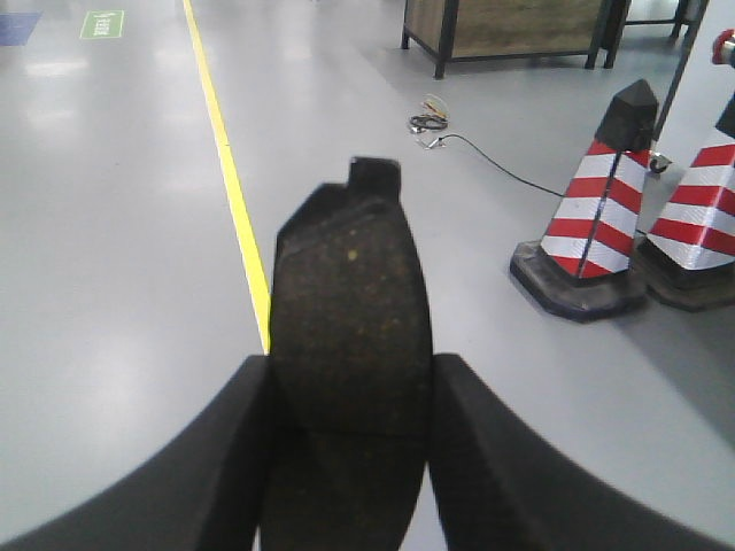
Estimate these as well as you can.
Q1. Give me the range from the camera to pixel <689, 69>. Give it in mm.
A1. 2233 mm, roughly.

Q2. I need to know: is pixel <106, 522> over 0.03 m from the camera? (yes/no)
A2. yes

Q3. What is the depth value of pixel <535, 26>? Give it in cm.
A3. 342.6 cm from the camera.

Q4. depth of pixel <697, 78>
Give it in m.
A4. Close to 2.205 m.

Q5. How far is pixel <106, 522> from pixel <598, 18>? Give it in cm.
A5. Best guess: 405.0 cm.

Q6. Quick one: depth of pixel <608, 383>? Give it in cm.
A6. The camera is 149.6 cm from pixel <608, 383>.

